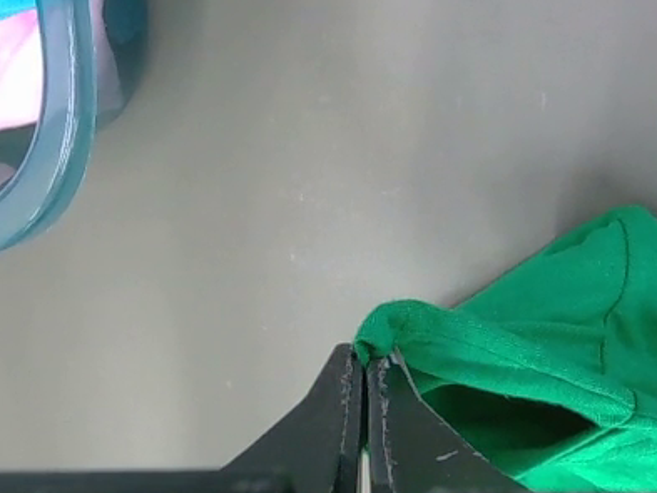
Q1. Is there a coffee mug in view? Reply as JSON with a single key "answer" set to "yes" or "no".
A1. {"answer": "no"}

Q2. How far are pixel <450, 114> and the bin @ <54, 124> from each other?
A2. 138 mm

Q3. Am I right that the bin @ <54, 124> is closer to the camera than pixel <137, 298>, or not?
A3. yes

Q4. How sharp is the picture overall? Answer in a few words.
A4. Somewhat soft and slightly blurry

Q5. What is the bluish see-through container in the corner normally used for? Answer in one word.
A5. Storage

